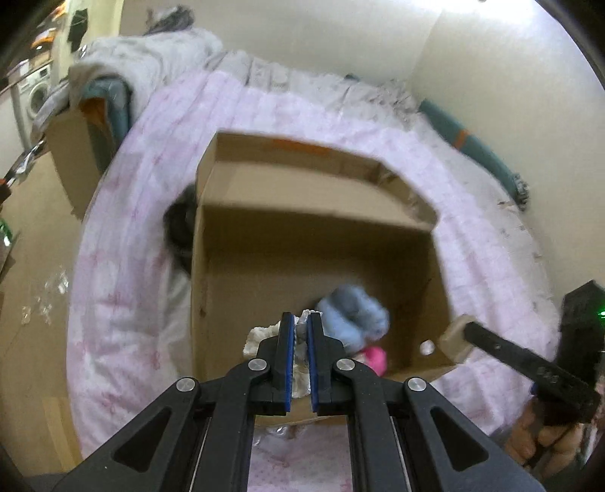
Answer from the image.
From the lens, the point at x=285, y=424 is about 0.142 m away.
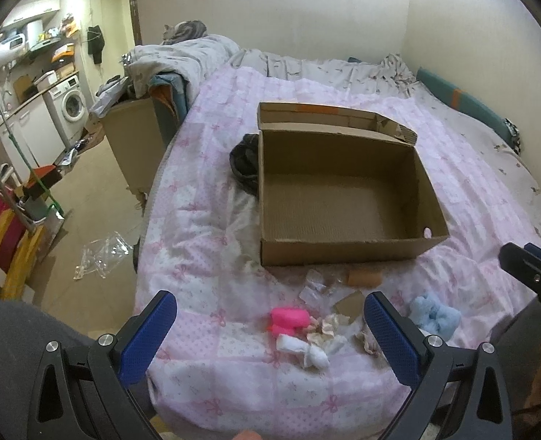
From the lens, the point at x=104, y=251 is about 0.874 m away.
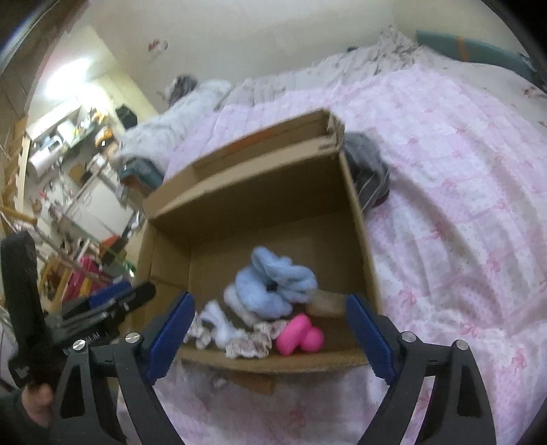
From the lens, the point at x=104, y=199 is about 1.965 m away.
